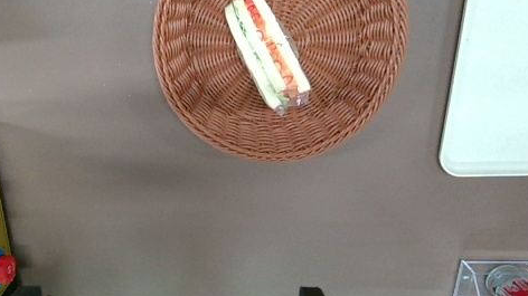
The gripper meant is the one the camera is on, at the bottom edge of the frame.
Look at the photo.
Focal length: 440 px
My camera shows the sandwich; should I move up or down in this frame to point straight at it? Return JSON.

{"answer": "up"}

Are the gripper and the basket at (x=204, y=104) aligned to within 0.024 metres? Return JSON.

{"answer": false}

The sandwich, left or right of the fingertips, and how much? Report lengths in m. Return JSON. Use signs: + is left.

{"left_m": -0.081}

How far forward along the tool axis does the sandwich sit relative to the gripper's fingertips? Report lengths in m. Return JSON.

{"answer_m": 0.331}

